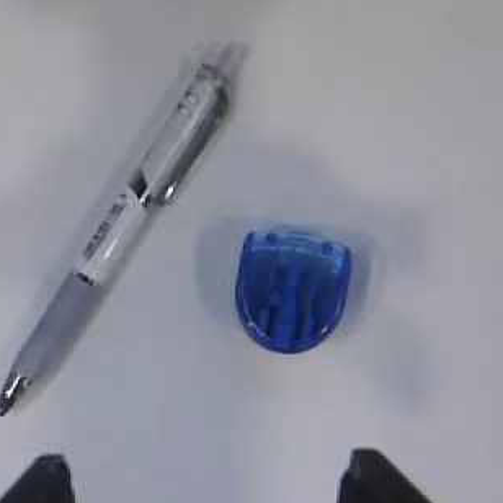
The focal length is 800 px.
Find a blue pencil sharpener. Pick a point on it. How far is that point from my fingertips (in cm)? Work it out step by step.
Where the fingertips would meet: pixel (199, 475), depth ≈ 12.1 cm
Blue pencil sharpener: pixel (294, 289), depth ≈ 25.9 cm
Forward = object depth - fingertip depth = 25.9 - 12.1 = 13.8 cm
Right of the fingertips ≈ 3.0 cm
Down from the fingertips ≈ -3.1 cm
Distance = sqrt(forward^2 + right^2 + down^2) = sqrt(13.8^2 + 3.0^2 + (-3.1)^2) = 14.5 cm
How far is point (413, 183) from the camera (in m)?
0.273
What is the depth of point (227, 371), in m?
0.275
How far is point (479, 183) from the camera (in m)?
0.271
